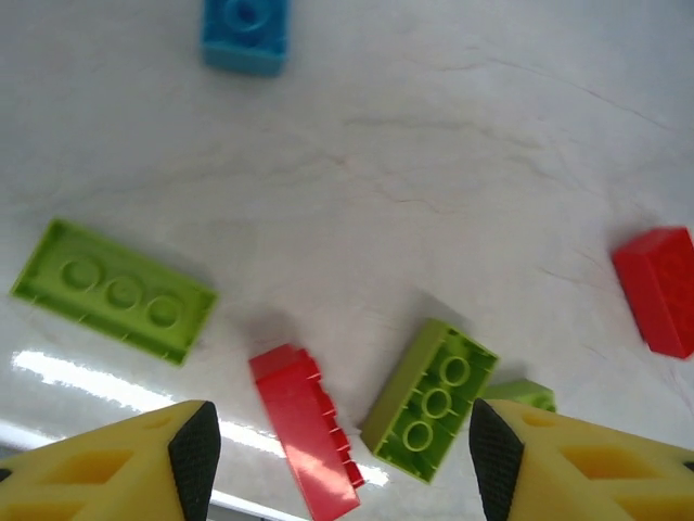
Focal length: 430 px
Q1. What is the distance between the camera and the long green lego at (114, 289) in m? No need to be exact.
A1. 0.16 m.

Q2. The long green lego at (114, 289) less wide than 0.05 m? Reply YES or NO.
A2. YES.

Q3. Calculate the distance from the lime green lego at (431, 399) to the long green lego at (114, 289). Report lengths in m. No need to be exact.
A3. 0.14 m.

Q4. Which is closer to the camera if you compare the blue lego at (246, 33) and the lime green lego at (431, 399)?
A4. The blue lego.

